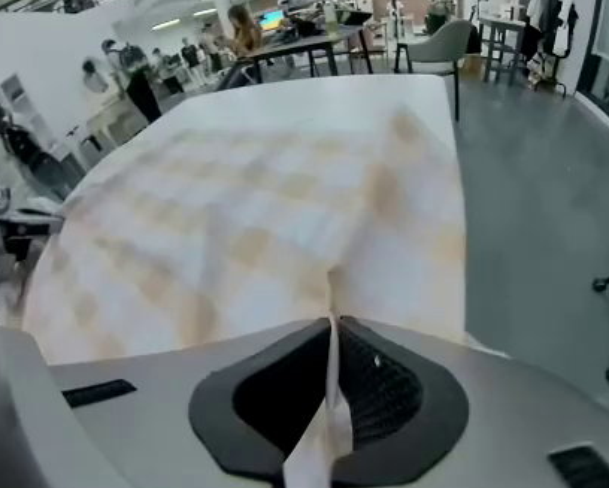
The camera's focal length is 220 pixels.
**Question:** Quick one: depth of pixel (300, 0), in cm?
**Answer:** 236.7 cm

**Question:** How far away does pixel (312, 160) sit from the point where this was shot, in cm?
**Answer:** 22.7 cm

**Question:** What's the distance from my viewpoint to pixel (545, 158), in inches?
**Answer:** 36.3 in

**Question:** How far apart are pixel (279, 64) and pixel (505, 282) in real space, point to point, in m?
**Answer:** 3.796 m

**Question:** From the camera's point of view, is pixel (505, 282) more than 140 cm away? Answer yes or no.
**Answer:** no

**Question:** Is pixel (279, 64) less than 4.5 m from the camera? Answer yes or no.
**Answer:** yes

